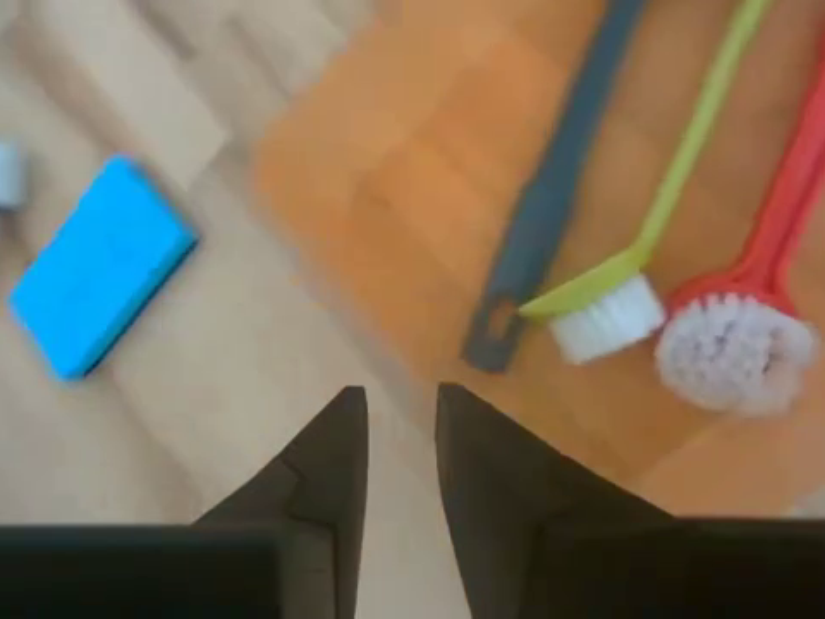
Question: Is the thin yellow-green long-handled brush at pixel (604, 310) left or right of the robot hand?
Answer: right

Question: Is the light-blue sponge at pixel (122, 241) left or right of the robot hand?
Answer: left

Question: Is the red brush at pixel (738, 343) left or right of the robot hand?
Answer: right

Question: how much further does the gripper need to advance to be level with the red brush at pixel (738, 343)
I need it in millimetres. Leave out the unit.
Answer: 56

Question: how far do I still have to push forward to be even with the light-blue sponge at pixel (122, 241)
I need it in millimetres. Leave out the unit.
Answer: 178

